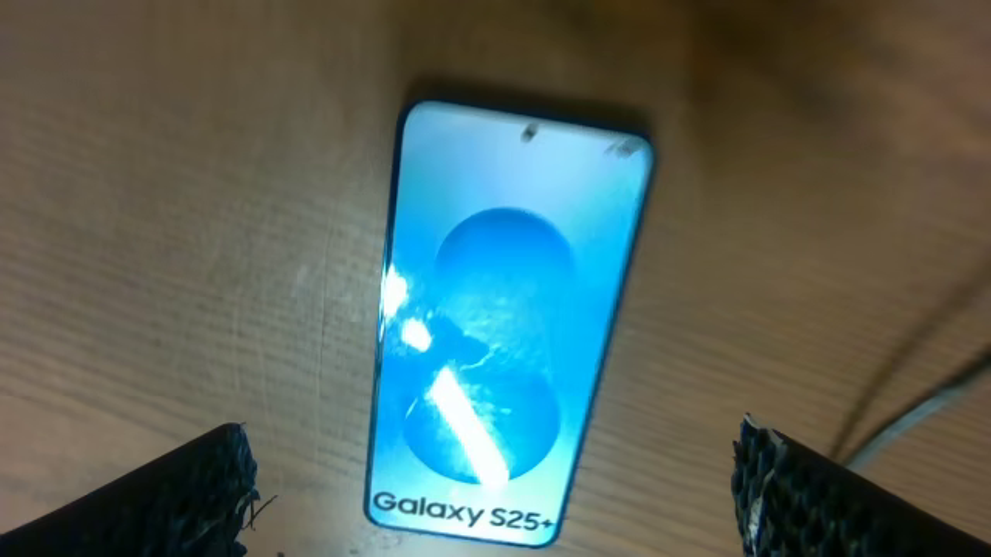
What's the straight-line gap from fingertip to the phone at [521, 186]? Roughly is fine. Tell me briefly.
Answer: Estimated at 8 cm.
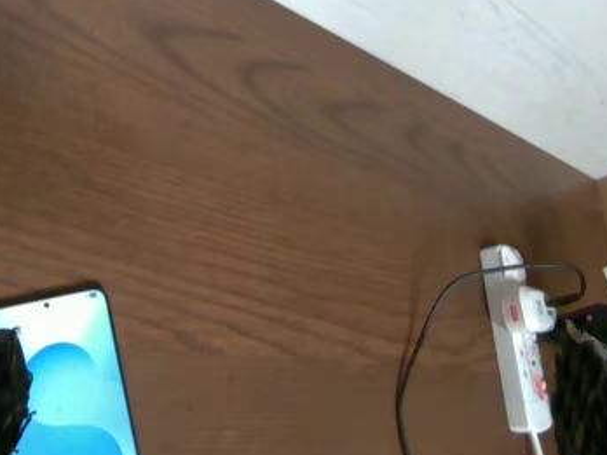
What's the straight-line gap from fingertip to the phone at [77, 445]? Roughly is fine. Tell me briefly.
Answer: Estimated at 28 cm.
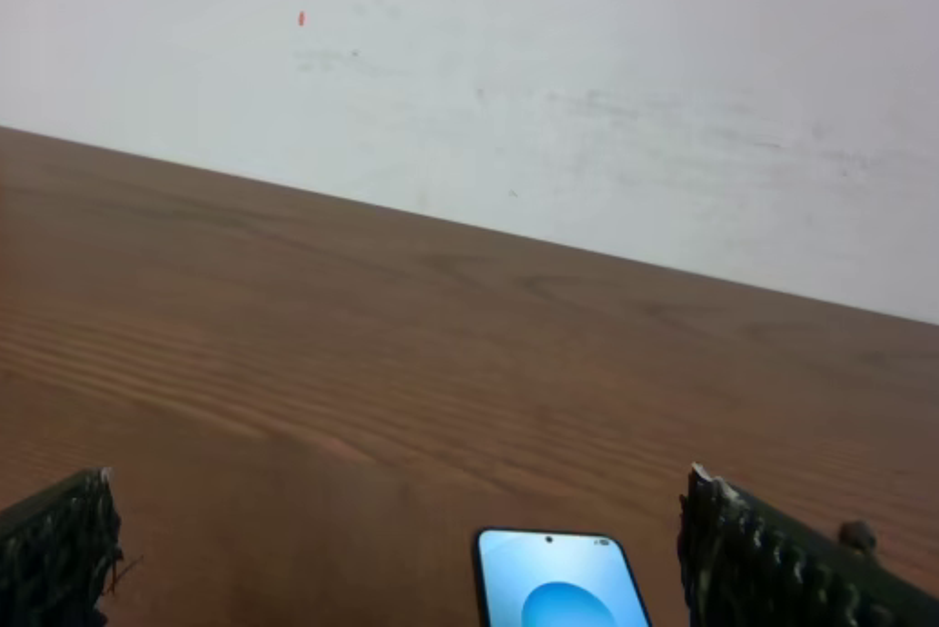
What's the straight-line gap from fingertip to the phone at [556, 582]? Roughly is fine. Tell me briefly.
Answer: Estimated at 21 cm.
